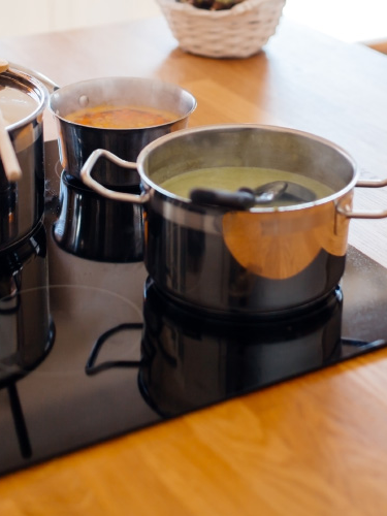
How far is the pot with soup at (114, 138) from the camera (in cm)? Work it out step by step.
Opposite edges: (50, 106), (196, 106)
True size ~ 17.0 cm
Size in pixels = 196 - 50 = 146 px
Focal length ~ 950 px
Distance = focal length * true size / size in pixels = 950 * 17.0 / 146 = 110.6 cm
